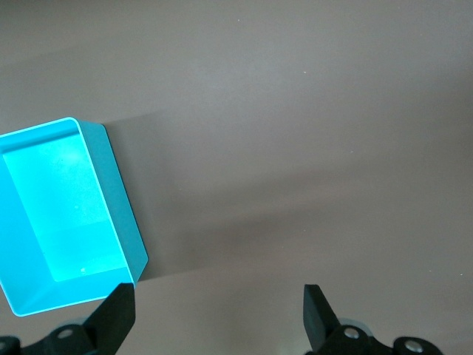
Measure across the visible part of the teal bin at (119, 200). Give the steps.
True size ≈ 32.8 cm
Edges: (35, 126), (82, 301)
Size in the image = √((82 - 35)² + (301 - 126)²) = 181 px
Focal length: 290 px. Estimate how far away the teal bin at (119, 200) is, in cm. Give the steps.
Distance = focal length · true size / size in the image = 290 · 32.8 / 181 = 52.6 cm
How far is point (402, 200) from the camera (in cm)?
56.7
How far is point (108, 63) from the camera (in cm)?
53.2
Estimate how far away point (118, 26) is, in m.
0.518
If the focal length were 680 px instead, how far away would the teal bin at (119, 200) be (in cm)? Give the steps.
Distance = focal length · true size / size in the image = 680 · 32.8 / 181 = 123.2 cm
